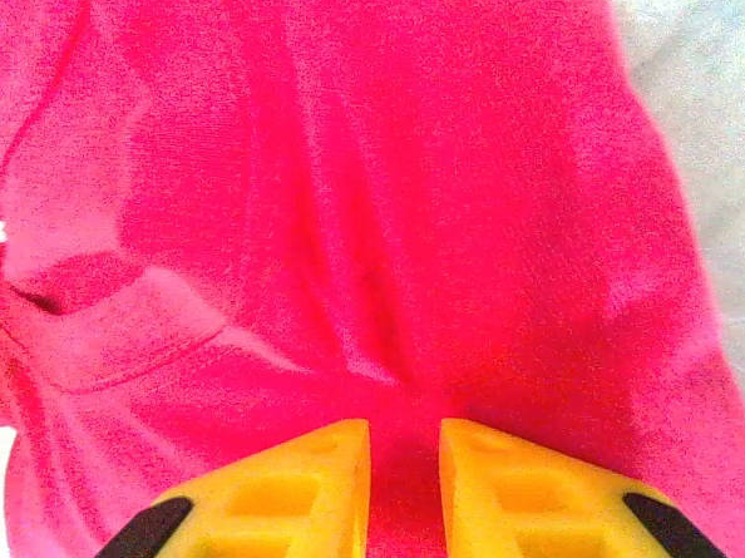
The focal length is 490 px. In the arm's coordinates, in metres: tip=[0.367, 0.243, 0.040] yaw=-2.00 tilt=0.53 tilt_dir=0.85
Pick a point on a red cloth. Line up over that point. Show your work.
Red cloth: at (316, 191)
Where the gripper would land: (426, 416)
Error right in the picture ≈ -0.026 m
Error up in the picture ≈ 0.044 m
Picture right, in the arm's axes = (cos(yaw), sin(yaw)) = (cos(-2.00), sin(-2.00)) = (-0.416, -0.909)
Picture up, in the arm's axes = (-sin(yaw), cos(yaw)) = (0.909, -0.416)
Move = error right * picture right + error up * picture up = -0.026 * (-0.416, -0.909) + 0.044 * (0.909, -0.416) = (0.051, 0.005) m
New position = tip + move = (0.367, 0.243) + (0.051, 0.005) = (0.418, 0.248) m
Length of the move = sqrt(0.051^2 + 0.005^2) = 0.051 m
Already lined up (within 0.02 m)? 0.051 >= 0.02, so no
